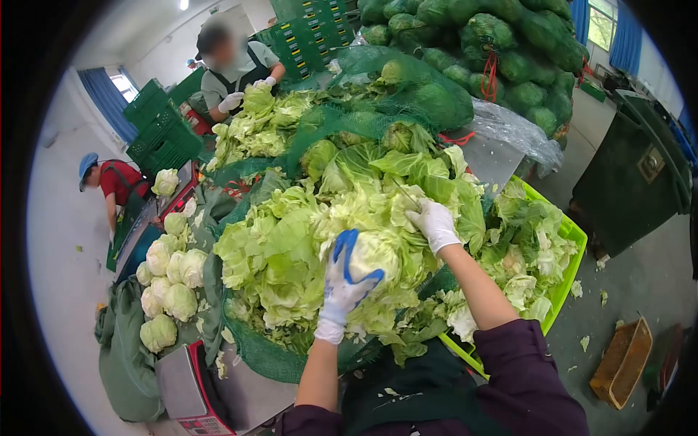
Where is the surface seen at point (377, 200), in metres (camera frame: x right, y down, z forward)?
(0.020, -0.065, 0.499)

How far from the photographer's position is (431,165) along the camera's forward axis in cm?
55.9

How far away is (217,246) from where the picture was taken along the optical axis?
0.51m

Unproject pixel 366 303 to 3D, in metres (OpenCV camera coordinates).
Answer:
(-0.005, 0.170, 0.491)

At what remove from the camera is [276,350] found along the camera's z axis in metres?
0.43

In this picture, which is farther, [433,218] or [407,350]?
[407,350]

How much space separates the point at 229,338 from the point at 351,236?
0.51 metres

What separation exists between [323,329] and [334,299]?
6.1 cm

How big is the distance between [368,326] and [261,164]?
2.144ft

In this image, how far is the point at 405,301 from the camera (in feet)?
1.60

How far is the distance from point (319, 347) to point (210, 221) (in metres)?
0.57

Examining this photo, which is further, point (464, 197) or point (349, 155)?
point (349, 155)

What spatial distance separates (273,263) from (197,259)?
33.0cm

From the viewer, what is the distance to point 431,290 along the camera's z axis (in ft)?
2.13

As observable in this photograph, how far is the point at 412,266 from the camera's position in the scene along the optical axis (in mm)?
423

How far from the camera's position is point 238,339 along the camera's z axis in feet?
1.36

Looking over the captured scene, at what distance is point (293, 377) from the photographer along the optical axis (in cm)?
40.2

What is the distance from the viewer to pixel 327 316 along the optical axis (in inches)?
14.81

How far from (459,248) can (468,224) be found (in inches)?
5.49

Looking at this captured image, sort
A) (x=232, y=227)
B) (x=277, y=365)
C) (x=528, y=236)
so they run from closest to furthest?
1. (x=277, y=365)
2. (x=528, y=236)
3. (x=232, y=227)

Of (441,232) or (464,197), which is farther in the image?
(464,197)

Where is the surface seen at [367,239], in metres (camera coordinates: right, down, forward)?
(-0.003, 0.018, 0.420)

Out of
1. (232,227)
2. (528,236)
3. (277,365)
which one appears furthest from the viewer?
(232,227)
